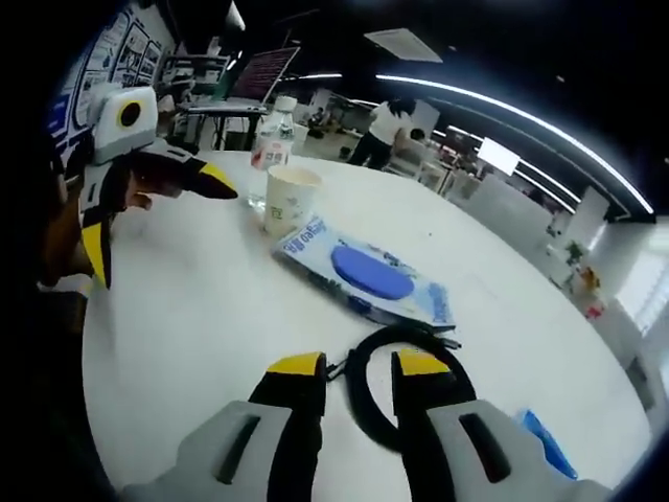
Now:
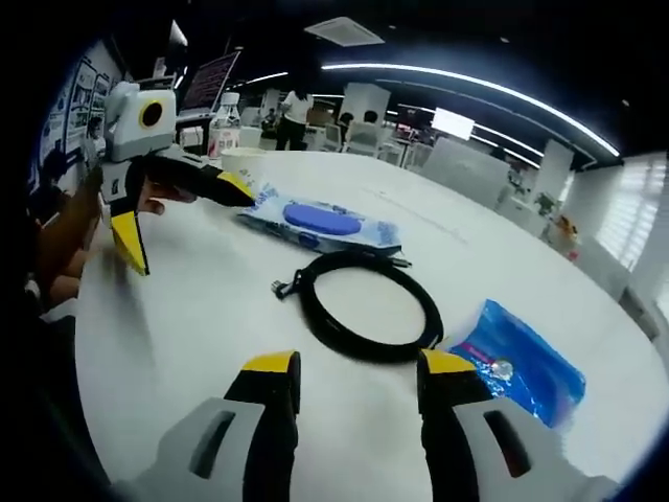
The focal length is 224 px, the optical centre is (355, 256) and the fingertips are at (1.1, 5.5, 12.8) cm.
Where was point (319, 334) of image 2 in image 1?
[367, 429]
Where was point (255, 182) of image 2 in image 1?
[303, 214]
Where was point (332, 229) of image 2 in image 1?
[385, 292]
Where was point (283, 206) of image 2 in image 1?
[332, 248]
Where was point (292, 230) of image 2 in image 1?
[343, 291]
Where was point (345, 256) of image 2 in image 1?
[398, 330]
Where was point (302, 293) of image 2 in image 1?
[352, 379]
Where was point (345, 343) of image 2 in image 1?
[392, 441]
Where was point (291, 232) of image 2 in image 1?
[341, 292]
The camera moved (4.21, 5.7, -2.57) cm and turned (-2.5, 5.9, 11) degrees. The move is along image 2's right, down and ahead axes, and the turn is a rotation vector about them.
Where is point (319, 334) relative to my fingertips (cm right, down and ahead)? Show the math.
In image 1: (367, 429)
Lens distortion: too large to triangulate
Depth by eye: about 15.9 cm
Right of the camera: about -2.7 cm
Down from the camera: about 5.8 cm
Offset = (right, down, depth) - fingertips = (-2.7, 5.8, 15.9) - (1.1, 5.5, 12.8) = (-3.8, 0.3, 3.1) cm
Between the fingers? no
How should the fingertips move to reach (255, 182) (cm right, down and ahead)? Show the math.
In image 1: (303, 214)
Lens distortion: too large to triangulate
Depth by eye: about 28.0 cm
Right of the camera: about -14.1 cm
Down from the camera: about -10.5 cm
Offset = (right, down, depth) - fingertips = (-14.1, -10.5, 28.0) - (1.1, 5.5, 12.8) = (-15.2, -16.0, 15.2) cm
Between the fingers? no
